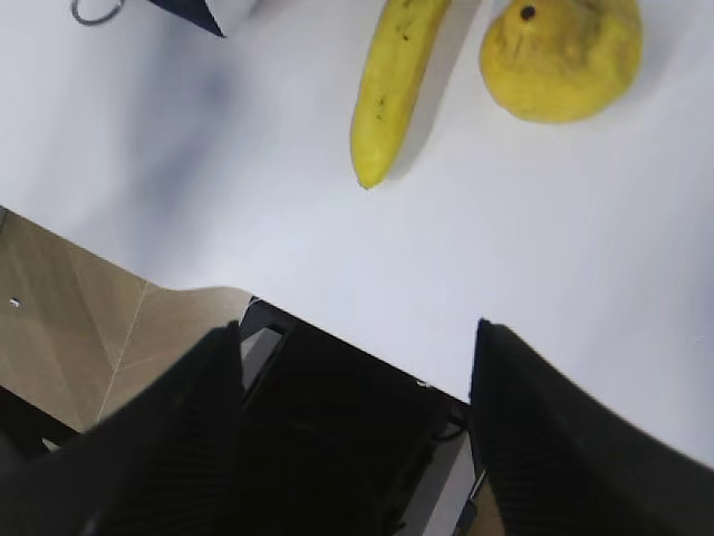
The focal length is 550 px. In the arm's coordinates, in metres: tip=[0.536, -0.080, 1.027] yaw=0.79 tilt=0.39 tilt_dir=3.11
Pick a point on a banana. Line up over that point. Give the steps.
Banana: pixel (391, 78)
Where the gripper would land: (442, 240)
Gap right in the picture ≈ -0.026 m
Gap up in the picture ≈ 0.089 m
Picture right, in the arm's axes = (cos(yaw), sin(yaw)) = (cos(0.79), sin(0.79)) = (0.704, 0.710)
Picture up, in the arm's axes = (-sin(yaw), cos(yaw)) = (-0.710, 0.704)
Move = gap right * picture right + gap up * picture up = -0.026 * (0.704, 0.710) + 0.089 * (-0.710, 0.704) = (-0.081, 0.044) m
New position = tip + move = (0.536, -0.080) + (-0.081, 0.044) = (0.455, -0.036) m
Length of the move = sqrt((-0.081)^2 + 0.044^2) = 0.092 m
Lined up already (within 0.02 m)? 0.092 >= 0.02, so no
